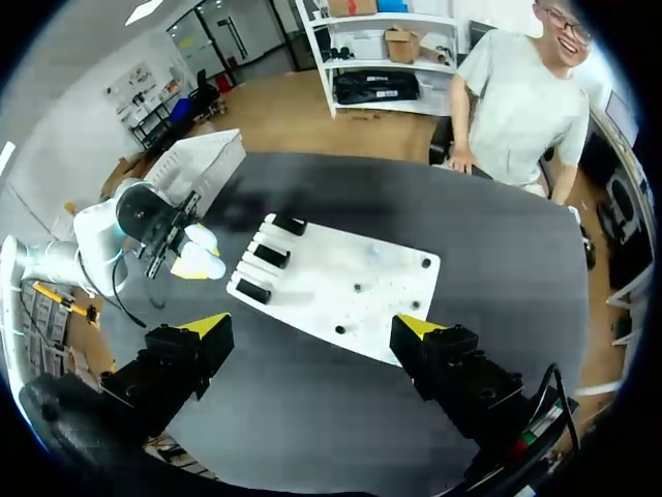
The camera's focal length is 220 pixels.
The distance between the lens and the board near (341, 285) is 29.6 cm.
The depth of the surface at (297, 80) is 272.5 cm.
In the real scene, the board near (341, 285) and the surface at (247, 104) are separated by 332.3 cm, point to point.
